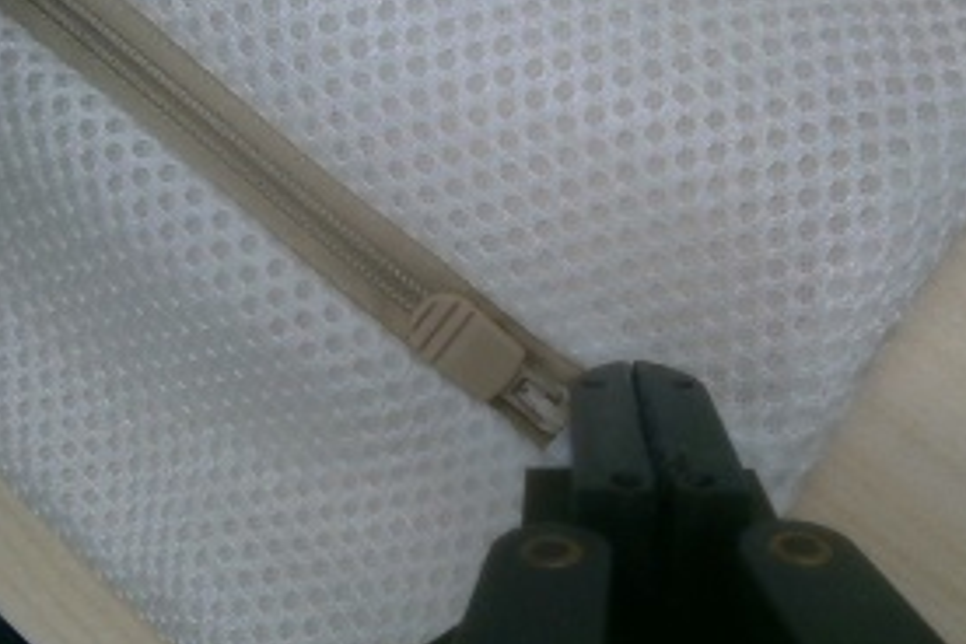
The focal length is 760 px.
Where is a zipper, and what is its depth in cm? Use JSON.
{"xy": [505, 365], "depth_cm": 11.0}
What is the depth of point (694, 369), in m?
0.103
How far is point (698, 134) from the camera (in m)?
0.108
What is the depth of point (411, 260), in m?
0.116
